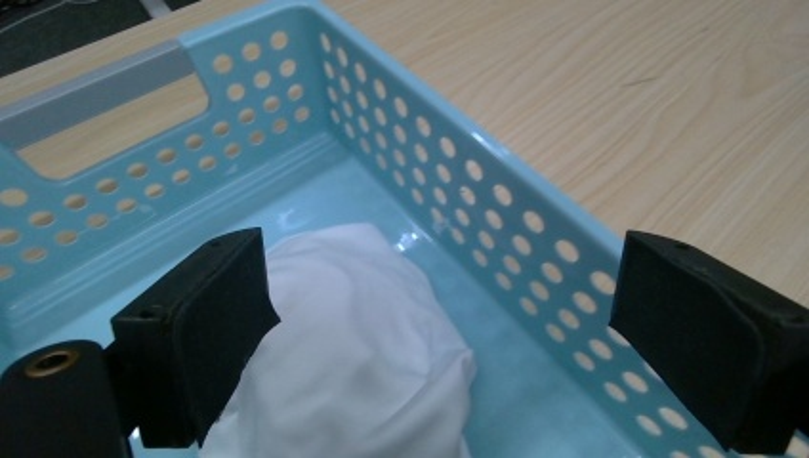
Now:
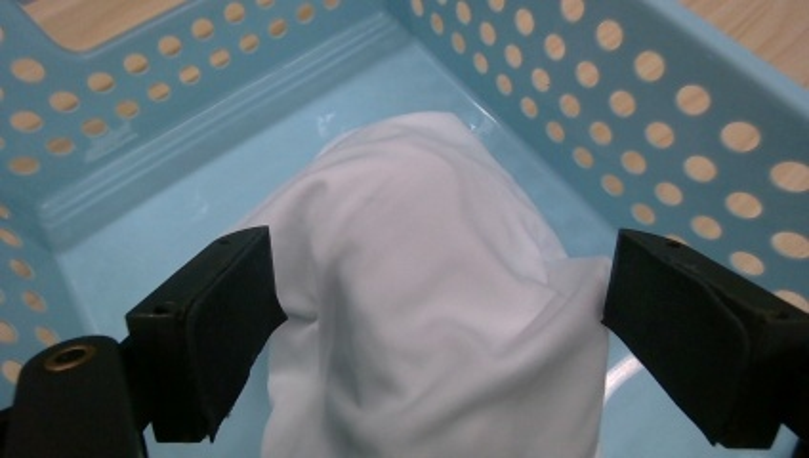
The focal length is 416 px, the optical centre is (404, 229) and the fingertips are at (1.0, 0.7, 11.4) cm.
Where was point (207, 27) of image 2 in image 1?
[170, 154]
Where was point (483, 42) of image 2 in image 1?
[398, 164]
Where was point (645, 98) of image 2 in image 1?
[506, 217]
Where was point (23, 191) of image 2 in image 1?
out of view
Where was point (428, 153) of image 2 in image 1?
[331, 266]
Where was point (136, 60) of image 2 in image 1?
[107, 182]
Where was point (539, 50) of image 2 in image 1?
[434, 174]
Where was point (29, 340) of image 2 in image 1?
out of view
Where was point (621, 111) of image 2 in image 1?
[494, 225]
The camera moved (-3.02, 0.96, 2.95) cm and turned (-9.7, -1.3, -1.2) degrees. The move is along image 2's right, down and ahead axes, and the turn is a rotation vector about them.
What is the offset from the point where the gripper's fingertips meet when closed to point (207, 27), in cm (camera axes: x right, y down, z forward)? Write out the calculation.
Match in image 1: (170, 154)
Lens distortion: small
With the camera's turn undone = (170, 154) rotated by (9.7, 1.3, 1.2) degrees = (174, 75)
Shift in y = 75 − 27 = 48 px
Pixels from centre = 75 − 229 = -154 px
Depth = (focal length × move down − pixels from centre × move ahead) / shift = (416 × 0.96 − (-154) × 2.95) / 48 = (399.36 − (-454.3)) / 48 = 853.66 / 48 = 17.8 cm
Right of the camera ≈ -8.6 cm
Down from the camera ≈ -8.7 cm
Offset = (right, down, depth) − fingertips = (-8.6, -8.7, 17.8) − (1.0, 0.7, 11.4) = (-9.6, -9.4, 6.4) cm
Between the fingers? no
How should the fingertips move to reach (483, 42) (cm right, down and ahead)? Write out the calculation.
Match in image 1: (398, 164)
Lens distortion: small
With the camera's turn undone = (398, 164) rotated by (9.7, 1.3, 1.2) degrees = (410, 89)
Shift in x = 410 − 483 = -73 px
Pixels from centre = 410 − 404 = 6 px
Depth = (focal length × move right − pixels from centre × move ahead) / shift = (416 × (-3.02) − 6 × 2.95) / (-73) = (-1256.32 − 17.7) / (-73) = -1274.02 / (-73) = 17.5 cm
Right of the camera = (x − centre x) × depth / focal length = (483 − 404) × 17.5 / 416 = 3.3 cm
Down from the camera = (y − centre y) × depth / focal length = (42 − 229) × 17.5 / 416 = -7.9 cm
Offset = (right, down, depth) − fingertips = (3.3, -7.9, 17.5) − (1.0, 0.7, 11.4) = (2.3, -8.6, 6.1) cm
Between the fingers? no
